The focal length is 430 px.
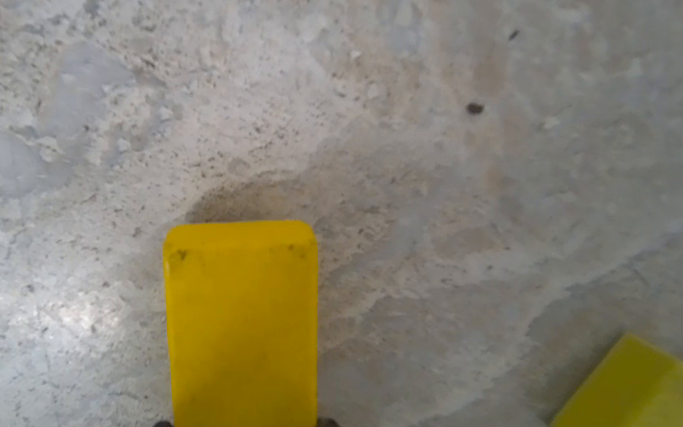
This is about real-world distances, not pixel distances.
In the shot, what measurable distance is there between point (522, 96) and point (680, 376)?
0.065 metres

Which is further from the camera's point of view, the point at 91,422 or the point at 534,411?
the point at 534,411

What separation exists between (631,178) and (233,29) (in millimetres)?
98

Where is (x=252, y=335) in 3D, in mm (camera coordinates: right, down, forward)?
(-17, 21, 79)

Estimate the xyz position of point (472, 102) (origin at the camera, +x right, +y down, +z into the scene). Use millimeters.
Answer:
(28, -23, 105)

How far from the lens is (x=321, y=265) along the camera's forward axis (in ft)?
0.342

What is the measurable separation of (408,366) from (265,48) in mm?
79

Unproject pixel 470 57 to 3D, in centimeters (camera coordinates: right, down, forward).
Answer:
(2.7, -3.2, 10.3)

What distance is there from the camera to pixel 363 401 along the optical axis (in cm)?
11.4

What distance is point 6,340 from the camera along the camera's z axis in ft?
0.293

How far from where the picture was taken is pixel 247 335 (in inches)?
3.08

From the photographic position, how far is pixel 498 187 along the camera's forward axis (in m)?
0.111

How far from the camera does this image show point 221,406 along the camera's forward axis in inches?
3.13

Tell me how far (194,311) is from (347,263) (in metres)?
0.041

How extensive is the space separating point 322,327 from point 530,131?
64mm

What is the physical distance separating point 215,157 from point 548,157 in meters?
0.077

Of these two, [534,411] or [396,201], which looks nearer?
[396,201]

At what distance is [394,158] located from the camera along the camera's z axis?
0.103 meters

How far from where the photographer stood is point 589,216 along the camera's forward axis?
0.387 feet

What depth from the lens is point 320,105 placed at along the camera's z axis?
0.097m

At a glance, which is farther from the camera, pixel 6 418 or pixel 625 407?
pixel 625 407
